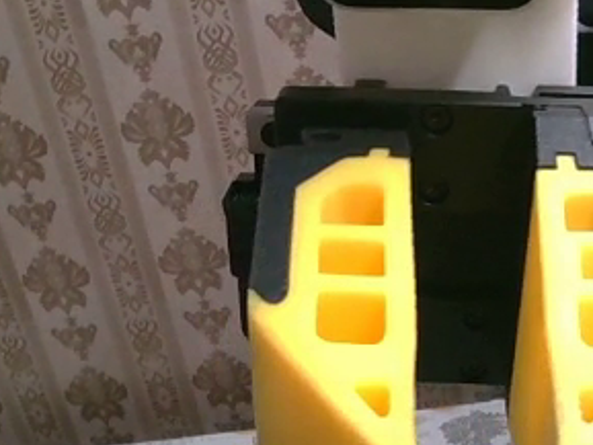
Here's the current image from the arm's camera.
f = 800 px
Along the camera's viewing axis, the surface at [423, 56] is 16.9 centimetres out.
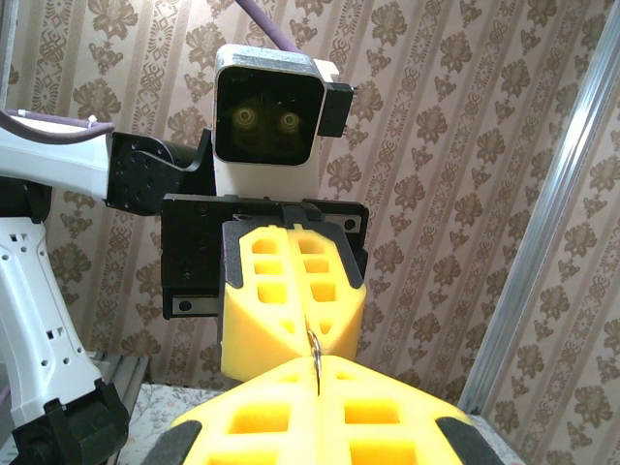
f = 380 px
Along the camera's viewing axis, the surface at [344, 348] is 12.2 centimetres out.
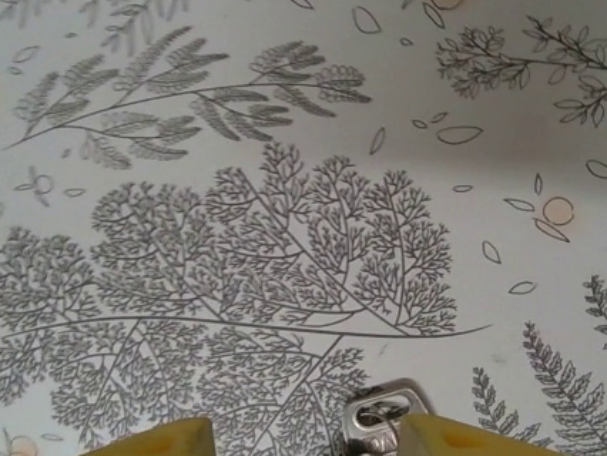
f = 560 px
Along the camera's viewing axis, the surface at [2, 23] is 16.9 centimetres out.
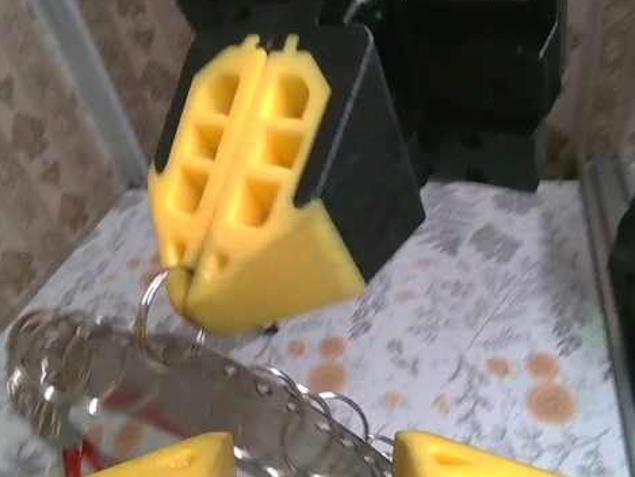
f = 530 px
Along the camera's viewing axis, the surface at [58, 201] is 81.8 centimetres out.
